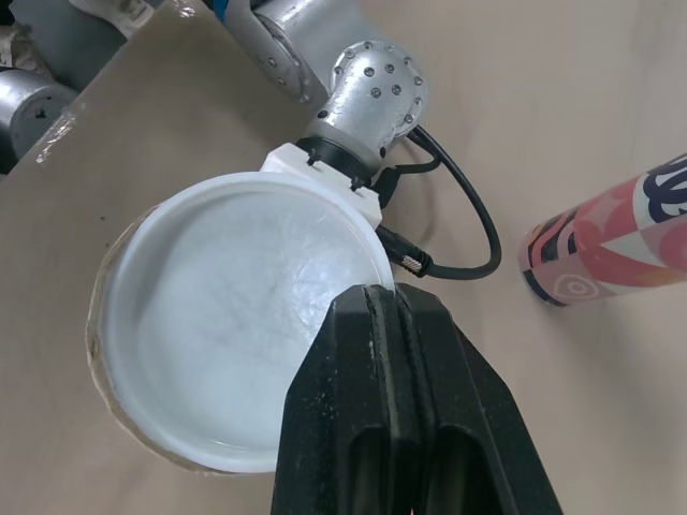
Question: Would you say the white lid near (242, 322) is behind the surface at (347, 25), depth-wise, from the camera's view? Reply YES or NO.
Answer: NO.

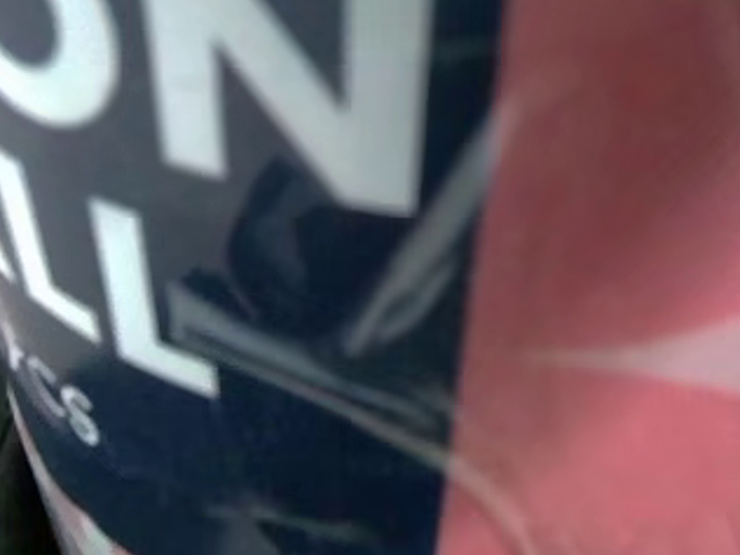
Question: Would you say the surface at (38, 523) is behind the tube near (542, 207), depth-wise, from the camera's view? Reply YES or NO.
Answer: YES.

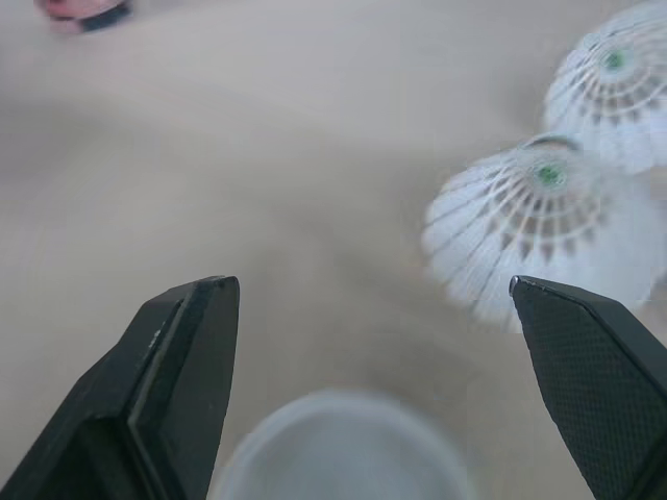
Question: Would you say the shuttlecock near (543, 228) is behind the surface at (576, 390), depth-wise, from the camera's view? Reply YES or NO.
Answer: YES.

